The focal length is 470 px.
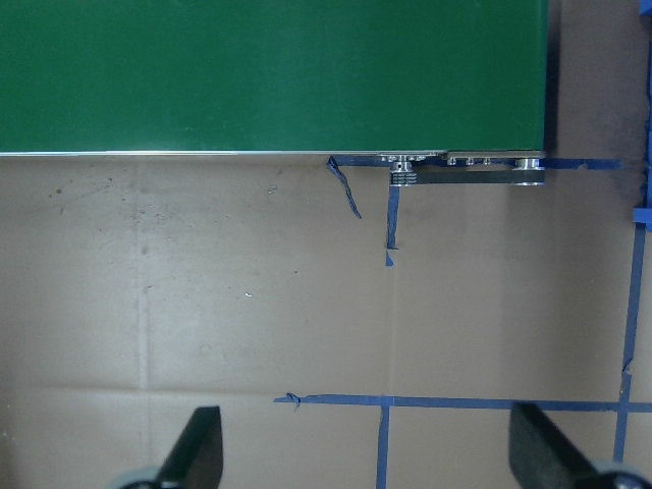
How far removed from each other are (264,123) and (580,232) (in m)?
0.314

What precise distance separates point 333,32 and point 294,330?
276mm

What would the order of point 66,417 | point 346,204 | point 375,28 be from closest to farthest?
point 375,28
point 346,204
point 66,417

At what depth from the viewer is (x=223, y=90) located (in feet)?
1.259

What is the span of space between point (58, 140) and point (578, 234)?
1.555 feet

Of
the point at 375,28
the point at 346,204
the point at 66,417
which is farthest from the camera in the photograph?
the point at 66,417

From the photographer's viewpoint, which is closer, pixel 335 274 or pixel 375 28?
pixel 375 28

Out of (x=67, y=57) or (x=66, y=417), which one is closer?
(x=67, y=57)

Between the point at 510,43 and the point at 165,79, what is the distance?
0.278 m

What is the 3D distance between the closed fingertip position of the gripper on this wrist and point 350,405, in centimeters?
33.7

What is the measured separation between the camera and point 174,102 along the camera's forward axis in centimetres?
38.6

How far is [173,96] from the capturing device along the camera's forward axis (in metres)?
0.385

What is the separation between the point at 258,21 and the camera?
37.9 cm

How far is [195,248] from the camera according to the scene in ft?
1.537

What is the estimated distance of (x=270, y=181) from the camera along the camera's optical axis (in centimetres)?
45.9

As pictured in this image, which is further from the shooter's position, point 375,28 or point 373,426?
point 373,426

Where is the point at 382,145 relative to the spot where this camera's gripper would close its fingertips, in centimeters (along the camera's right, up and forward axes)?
(3.2, 13.8, 22.2)

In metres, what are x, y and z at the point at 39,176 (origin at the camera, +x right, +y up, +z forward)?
(-0.285, 0.067, 0.466)

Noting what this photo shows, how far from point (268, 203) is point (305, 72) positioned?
0.133 metres

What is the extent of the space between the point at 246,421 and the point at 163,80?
1.094 ft

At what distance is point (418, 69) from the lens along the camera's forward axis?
37.8 cm

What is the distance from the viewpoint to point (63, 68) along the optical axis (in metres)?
0.387

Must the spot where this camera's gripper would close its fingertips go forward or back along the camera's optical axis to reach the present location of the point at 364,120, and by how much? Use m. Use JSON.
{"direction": "forward", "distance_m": 0.222}

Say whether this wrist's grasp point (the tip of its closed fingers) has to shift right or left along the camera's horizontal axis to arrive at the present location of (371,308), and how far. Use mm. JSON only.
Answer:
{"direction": "right", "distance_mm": 31}

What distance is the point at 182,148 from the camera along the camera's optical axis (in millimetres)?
387

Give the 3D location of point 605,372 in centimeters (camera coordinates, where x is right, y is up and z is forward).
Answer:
(27.5, -12.7, 46.8)

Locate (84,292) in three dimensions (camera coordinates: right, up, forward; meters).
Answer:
(-0.246, -0.049, 0.476)
